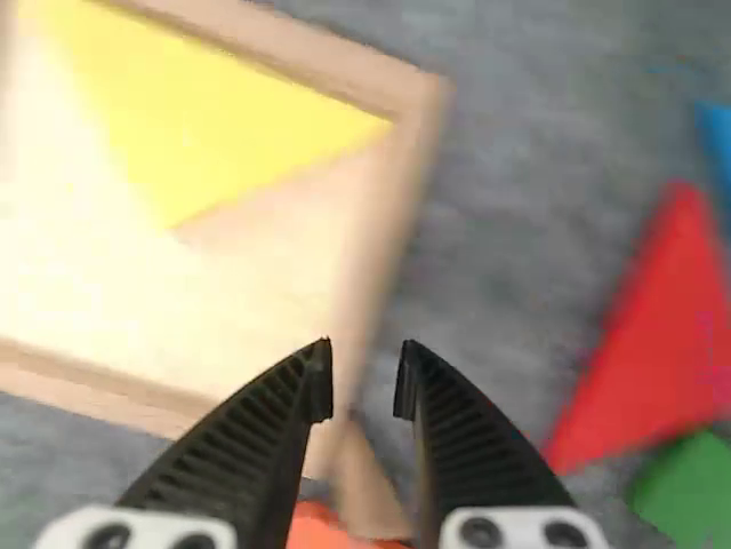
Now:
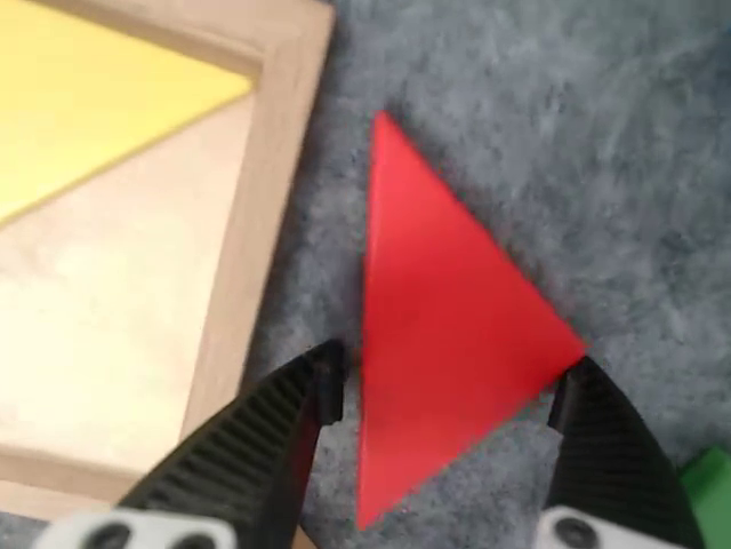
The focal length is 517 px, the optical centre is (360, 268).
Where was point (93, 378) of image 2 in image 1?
[223, 331]
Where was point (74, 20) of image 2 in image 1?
[267, 75]
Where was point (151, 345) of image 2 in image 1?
[271, 307]
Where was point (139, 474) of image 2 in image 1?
hidden
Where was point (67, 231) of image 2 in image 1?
[225, 218]
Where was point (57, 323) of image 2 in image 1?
[205, 286]
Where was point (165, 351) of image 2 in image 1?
[280, 312]
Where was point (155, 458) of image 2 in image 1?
hidden
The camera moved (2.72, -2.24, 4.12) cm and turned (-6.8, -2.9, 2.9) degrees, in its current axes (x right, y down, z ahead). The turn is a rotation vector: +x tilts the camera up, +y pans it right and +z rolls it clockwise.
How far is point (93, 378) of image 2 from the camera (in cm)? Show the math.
In image 1: (223, 331)
Lens distortion: small
Without the rotation = (223, 331) rotated by (6.8, 2.9, -2.9) degrees = (253, 275)
Disparity in x = 253 − 93 = 160 px
Pixels from centre = 253 − 360 = -107 px
Depth = (focal length × move right − pixels from centre × move ahead) / disparity = (517 × 2.72 − (-107) × 4.12) / 160 = (1406.24 − (-440.84)) / 160 = 1847.08 / 160 = 11.5 cm
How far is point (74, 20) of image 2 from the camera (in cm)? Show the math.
In image 1: (267, 75)
Lens distortion: small
Without the rotation = (267, 75) rotated by (6.8, 2.9, -2.9) degrees = (278, 8)
Disparity in x = 278 − 74 = 204 px
Pixels from centre = 278 − 360 = -82 px
Depth = (focal length × move right − pixels from centre × move ahead) / disparity = (517 × 2.72 − (-82) × 4.12) / 204 = (1406.24 − (-337.84)) / 204 = 1744.08 / 204 = 8.5 cm
